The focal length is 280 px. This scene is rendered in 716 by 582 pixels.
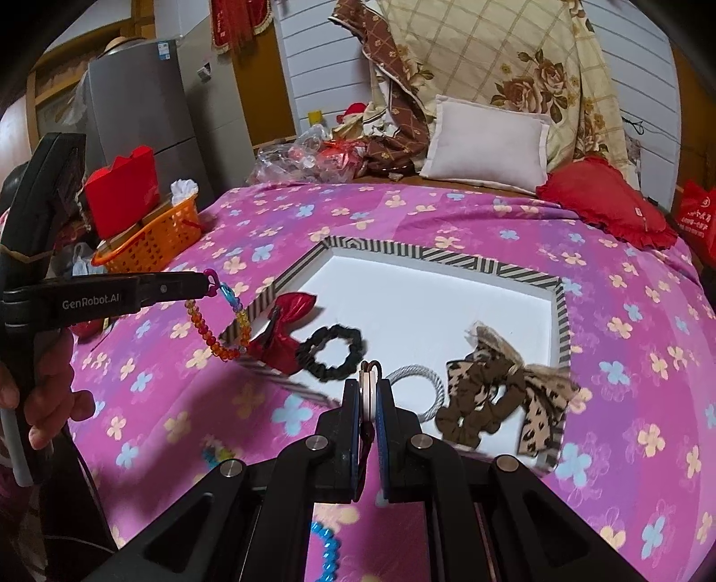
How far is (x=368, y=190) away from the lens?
0.651 metres

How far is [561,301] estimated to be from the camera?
23.9 cm

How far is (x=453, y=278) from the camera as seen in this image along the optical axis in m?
0.337

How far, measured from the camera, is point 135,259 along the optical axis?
0.460 m

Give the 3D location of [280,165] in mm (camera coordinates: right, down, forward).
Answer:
(-290, -553, 864)

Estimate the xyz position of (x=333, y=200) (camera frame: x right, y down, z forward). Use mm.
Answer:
(-65, -282, 621)

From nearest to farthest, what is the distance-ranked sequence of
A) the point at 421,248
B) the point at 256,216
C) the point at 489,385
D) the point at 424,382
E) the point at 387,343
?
the point at 489,385
the point at 424,382
the point at 387,343
the point at 421,248
the point at 256,216

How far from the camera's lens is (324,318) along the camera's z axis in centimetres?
32.2

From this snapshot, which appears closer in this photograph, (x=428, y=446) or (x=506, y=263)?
(x=428, y=446)

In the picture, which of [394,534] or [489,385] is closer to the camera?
[394,534]

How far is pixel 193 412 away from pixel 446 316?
0.296m

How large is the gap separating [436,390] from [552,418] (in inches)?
4.14

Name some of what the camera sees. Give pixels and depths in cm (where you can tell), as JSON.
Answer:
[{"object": "leopard-print bow", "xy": [496, 395]}, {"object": "blue bead strand", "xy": [329, 551]}, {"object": "grey cord ring", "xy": [425, 390]}, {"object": "colourful bead bracelet", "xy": [223, 330]}, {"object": "red bow", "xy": [280, 351], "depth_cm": 27.4}, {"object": "black scrunchie", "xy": [331, 354], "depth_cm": 28.0}]

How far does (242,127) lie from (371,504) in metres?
1.748

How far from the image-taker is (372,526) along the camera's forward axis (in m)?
0.156

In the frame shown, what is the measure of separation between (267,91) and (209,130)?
617mm

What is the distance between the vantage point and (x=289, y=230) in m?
0.537

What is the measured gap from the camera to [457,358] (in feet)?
0.827
